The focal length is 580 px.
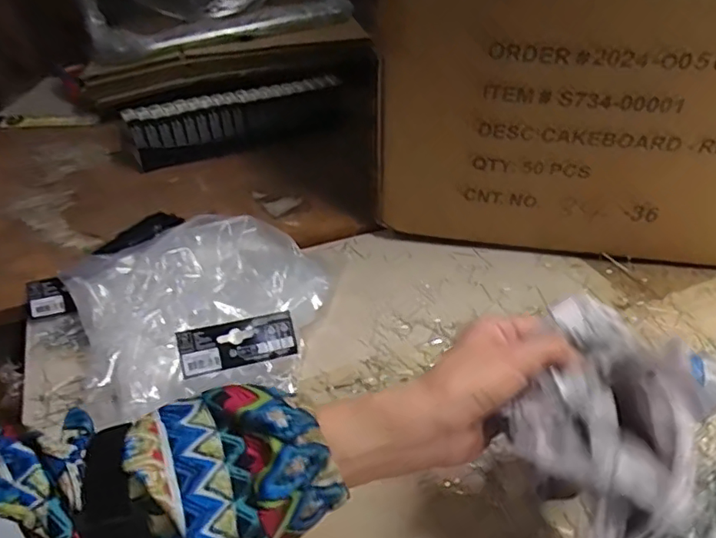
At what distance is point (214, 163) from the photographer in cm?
84.2

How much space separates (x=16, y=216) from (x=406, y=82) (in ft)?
1.724

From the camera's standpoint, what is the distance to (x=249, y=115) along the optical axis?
84.0 cm

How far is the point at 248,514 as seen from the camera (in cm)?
30.1

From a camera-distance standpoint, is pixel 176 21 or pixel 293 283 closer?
pixel 293 283

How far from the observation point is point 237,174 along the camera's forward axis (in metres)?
0.861

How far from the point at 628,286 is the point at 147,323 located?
1.619 ft

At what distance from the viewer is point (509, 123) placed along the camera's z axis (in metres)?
0.577

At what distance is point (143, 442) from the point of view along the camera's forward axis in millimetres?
308

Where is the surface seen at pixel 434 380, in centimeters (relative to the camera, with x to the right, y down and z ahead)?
(4.4, 6.5, 33.4)

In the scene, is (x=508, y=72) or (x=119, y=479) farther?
(x=508, y=72)

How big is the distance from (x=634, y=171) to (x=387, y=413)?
1.348 feet

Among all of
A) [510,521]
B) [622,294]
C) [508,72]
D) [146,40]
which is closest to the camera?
[510,521]

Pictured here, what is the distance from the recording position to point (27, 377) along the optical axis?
0.526 m

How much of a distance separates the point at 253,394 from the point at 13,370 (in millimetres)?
346

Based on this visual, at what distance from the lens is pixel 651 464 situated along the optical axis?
28.3 centimetres

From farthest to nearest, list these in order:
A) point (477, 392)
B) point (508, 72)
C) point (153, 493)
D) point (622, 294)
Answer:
point (622, 294), point (508, 72), point (477, 392), point (153, 493)

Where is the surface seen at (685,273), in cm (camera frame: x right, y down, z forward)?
(36.3, 0.5, 64.0)

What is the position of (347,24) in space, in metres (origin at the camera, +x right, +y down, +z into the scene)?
(-0.019, -0.454, 1.074)

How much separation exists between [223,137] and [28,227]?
11.06 inches

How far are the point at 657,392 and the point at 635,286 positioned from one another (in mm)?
381

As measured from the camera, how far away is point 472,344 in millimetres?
351

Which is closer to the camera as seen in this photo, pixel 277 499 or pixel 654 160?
pixel 277 499
